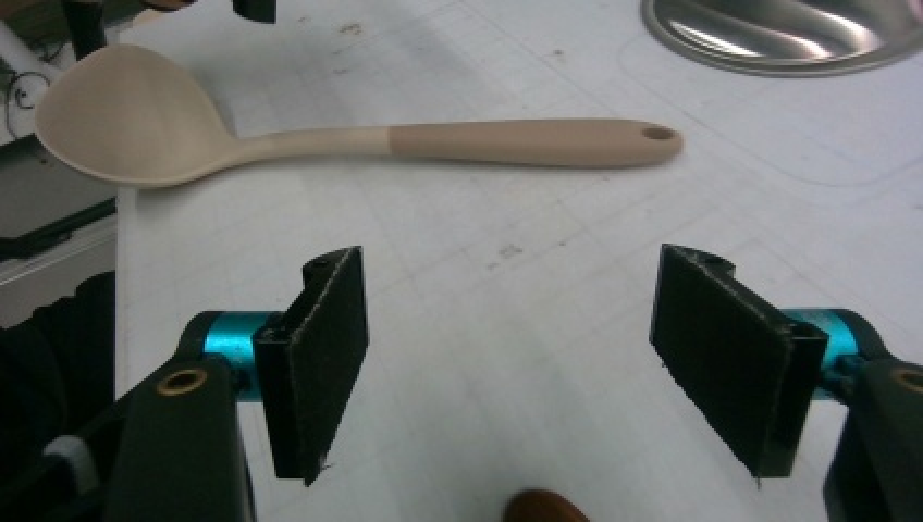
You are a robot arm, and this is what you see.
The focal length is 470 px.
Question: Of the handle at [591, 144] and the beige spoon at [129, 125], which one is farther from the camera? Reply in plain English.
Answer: Of the beige spoon at [129, 125] and the handle at [591, 144], the one with the larger depth is the beige spoon.

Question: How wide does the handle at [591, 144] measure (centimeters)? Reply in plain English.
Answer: The true width of the handle at [591, 144] is 1.9 centimeters.

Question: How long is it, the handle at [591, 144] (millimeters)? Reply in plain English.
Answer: The actual length of the handle at [591, 144] is close to 129 millimeters.

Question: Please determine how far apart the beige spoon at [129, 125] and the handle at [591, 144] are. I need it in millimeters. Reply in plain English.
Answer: The beige spoon at [129, 125] and the handle at [591, 144] sit about 245 millimeters from each other.

